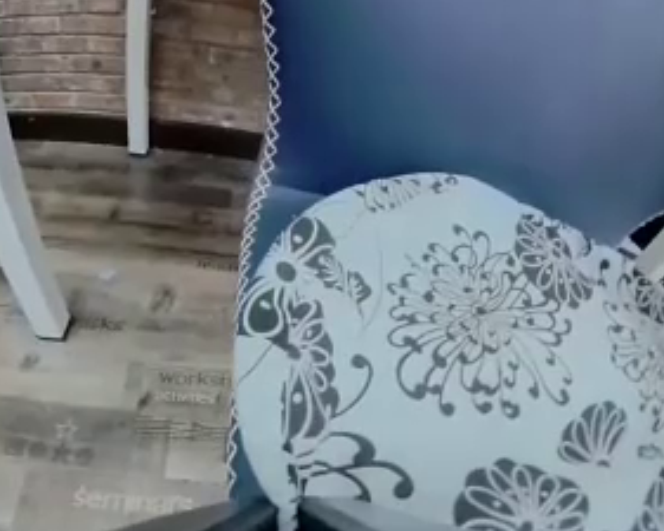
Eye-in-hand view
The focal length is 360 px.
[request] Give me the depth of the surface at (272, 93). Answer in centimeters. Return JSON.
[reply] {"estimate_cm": 22.9}
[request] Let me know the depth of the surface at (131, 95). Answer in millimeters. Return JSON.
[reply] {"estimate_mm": 1039}
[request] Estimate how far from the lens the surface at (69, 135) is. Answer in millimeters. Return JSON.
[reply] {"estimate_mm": 1091}
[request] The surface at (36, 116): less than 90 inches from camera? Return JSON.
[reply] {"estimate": true}
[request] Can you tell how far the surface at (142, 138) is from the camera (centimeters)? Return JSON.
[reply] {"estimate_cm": 116.5}
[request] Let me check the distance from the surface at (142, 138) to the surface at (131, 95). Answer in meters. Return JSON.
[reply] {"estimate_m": 0.167}
